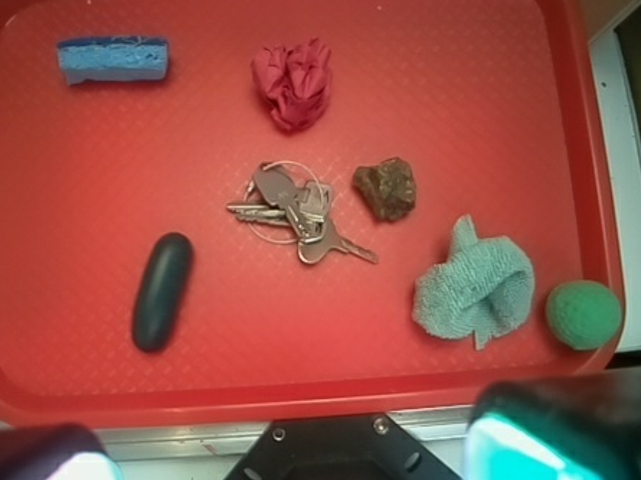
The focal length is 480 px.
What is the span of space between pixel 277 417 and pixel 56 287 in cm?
15.7

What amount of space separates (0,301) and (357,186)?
9.20 inches

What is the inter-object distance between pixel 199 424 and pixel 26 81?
248 millimetres

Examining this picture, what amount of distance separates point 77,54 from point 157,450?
241 mm

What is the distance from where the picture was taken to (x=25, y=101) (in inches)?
11.82

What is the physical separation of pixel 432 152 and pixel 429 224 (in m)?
0.047

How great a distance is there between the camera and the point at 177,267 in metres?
0.272

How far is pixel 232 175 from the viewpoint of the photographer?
29.9 cm

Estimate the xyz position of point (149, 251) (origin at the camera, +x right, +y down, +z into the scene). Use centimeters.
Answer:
(-10.5, 0.6, 28.8)

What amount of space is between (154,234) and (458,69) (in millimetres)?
223

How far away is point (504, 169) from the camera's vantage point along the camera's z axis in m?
0.311

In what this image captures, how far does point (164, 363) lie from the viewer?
10.88 inches

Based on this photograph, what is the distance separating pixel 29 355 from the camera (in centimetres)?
27.2

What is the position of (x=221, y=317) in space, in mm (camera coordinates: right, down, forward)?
(-60, 47, 283)

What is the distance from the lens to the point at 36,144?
296 mm

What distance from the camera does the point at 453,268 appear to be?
0.278 m

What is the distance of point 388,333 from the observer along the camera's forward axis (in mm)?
288

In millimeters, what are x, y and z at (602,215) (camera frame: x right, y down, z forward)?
(176, -16, 298)
